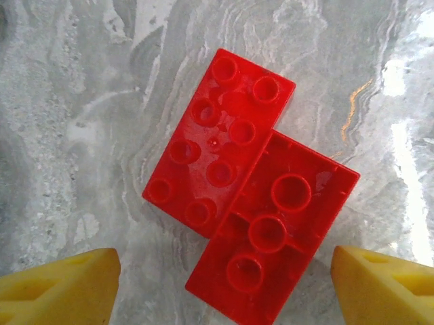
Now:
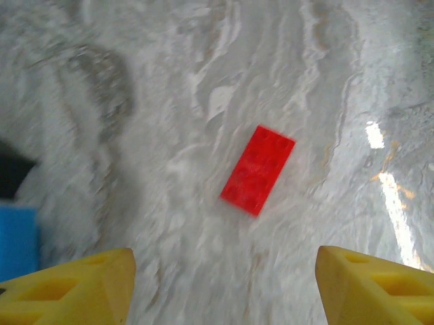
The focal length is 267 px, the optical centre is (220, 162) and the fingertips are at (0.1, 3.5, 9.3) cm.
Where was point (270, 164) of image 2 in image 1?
[241, 129]
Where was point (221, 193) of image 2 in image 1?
[146, 188]
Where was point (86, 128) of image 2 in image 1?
out of view
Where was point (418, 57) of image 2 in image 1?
out of view
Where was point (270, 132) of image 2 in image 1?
[243, 64]
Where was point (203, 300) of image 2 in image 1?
out of view
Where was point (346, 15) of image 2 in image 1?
out of view
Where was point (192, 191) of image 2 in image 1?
[109, 177]
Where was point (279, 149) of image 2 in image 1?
[261, 100]
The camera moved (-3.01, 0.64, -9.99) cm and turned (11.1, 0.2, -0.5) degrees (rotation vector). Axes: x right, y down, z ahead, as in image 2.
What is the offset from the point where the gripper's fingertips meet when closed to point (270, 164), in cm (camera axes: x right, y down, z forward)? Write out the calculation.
In image 1: (241, 129)
Lens distortion: small
Without the rotation = (241, 129) rotated by (-11.1, -0.2, 0.5) degrees = (240, 181)
Disparity in x = 240 − 270 = -30 px
Pixels from centre = 240 − 220 = 20 px
Depth = (focal length × move right − pixels from centre × move ahead) ÷ disparity = (267 × (-3.01) − 20 × (-9.99)) ÷ (-30) = (-803.67 − (-199.8)) ÷ (-30) = -603.87 ÷ (-30) = 20.1 cm
Right of the camera = (x − centre x) × depth ÷ focal length = (270 − 220) × 20.1 ÷ 267 = 3.8 cm
Down from the camera = (y − centre y) × depth ÷ focal length = (164 − 162) × 20.1 ÷ 267 = 0.2 cm
From the fingertips = (right, down, depth) − fingertips = (3.8, 0.2, 20.1) − (0.1, 3.5, 9.3) = (3.7, -3.3, 10.8) cm
Would closing now pinch that exact spot? no
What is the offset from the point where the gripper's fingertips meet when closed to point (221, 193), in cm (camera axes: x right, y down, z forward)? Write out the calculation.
In image 1: (146, 188)
Lens distortion: small
Without the rotation = (146, 188) rotated by (-11.1, -0.2, 0.5) degrees = (142, 241)
Disparity in x = 142 − 221 = -79 px
Pixels from centre = 142 − 220 = -78 px
Depth = (focal length × move right − pixels from centre × move ahead) ÷ disparity = (267 × (-3.01) − (-78) × (-9.99)) ÷ (-79) = (-803.67 − 779.22) ÷ (-79) = -1582.89 ÷ (-79) = 20.0 cm
Right of the camera = (x − centre x) × depth ÷ focal length = (221 − 220) × 20.0 ÷ 267 = 0.1 cm
Down from the camera = (y − centre y) × depth ÷ focal length = (193 − 162) × 20.0 ÷ 267 = 2.3 cm
From the fingertips = (right, down, depth) − fingertips = (0.1, 2.3, 20.0) − (0.1, 3.5, 9.3) = (0.0, -1.2, 10.7) cm
Would closing now pinch that exact spot? no
